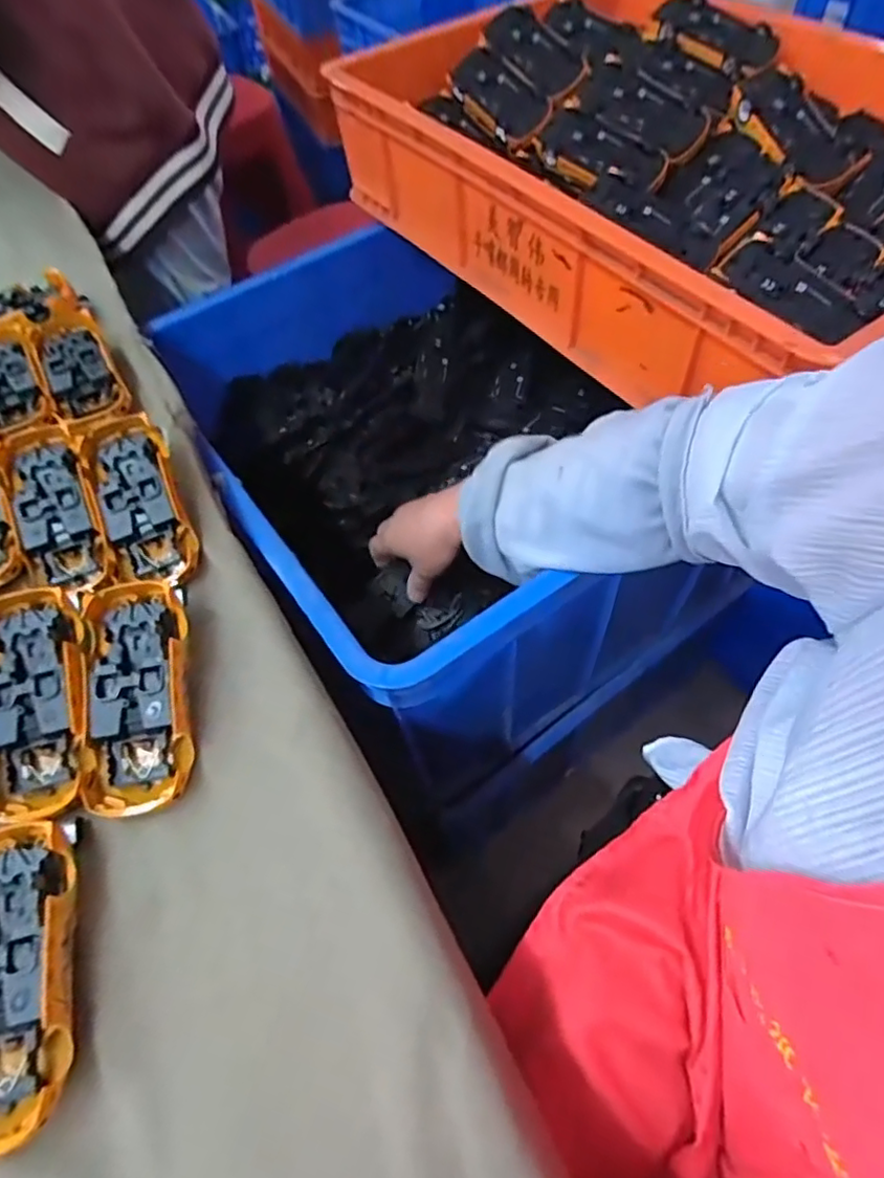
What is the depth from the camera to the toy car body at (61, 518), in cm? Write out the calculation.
Opposite edges: (34, 430), (73, 591)
True size across the view ≈ 11.4 cm
Size in the image = √((73 − 34)² + (591 − 430)²) = 166 px
Focal length ≈ 630 px
Distance = focal length × true size / size in the image = 630 × 11.4 / 166 = 43.3 cm
